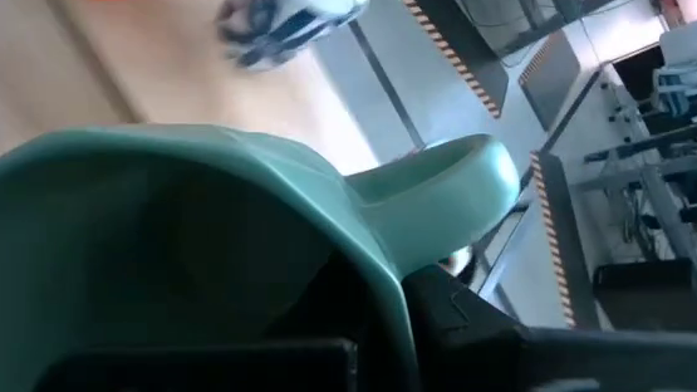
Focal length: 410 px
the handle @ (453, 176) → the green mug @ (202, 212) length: 0.07 m
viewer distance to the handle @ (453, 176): 0.09 m
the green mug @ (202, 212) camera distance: 0.12 m
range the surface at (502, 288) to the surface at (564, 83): 1.91 m
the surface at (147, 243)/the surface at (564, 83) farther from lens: the surface at (564, 83)
